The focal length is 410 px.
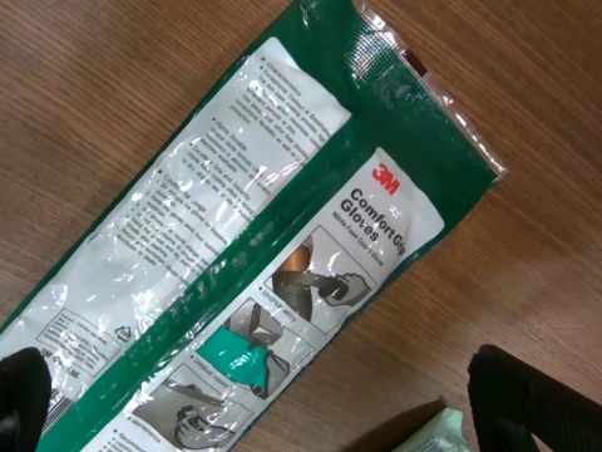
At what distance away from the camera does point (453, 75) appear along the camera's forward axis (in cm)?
21.7

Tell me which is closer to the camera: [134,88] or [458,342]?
[134,88]

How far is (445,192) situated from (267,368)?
0.424 feet

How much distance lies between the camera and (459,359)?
258mm

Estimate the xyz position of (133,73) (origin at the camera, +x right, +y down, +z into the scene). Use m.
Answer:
(-0.077, -0.070, 0.179)

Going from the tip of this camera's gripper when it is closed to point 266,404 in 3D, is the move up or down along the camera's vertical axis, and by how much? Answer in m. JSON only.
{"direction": "down", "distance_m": 0.061}

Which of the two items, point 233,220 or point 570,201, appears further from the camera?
point 570,201

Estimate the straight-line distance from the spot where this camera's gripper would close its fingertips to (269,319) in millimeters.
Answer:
106

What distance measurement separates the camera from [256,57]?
18.4 cm

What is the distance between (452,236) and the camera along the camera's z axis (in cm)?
23.7

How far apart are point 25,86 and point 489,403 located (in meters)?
0.21

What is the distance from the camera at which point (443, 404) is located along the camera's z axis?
10.34 inches

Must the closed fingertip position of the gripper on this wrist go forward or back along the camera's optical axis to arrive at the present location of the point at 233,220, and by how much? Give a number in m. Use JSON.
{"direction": "forward", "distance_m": 0.093}

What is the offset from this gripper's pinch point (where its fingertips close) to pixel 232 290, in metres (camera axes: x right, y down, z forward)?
(-0.023, -0.003, 0.098)

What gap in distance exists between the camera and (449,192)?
22.0 cm

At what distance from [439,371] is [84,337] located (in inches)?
8.00

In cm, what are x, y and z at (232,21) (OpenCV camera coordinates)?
(-3.2, -9.4, 18.6)

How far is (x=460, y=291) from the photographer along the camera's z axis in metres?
0.25

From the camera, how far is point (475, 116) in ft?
0.74

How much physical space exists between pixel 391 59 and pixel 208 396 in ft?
0.62

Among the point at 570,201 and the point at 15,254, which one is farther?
the point at 570,201

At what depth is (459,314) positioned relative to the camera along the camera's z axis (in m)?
0.25

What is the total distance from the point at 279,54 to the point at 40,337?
0.569ft

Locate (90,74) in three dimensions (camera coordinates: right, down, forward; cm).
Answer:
(-9.5, -6.8, 17.5)

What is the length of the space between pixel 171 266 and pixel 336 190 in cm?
8.6
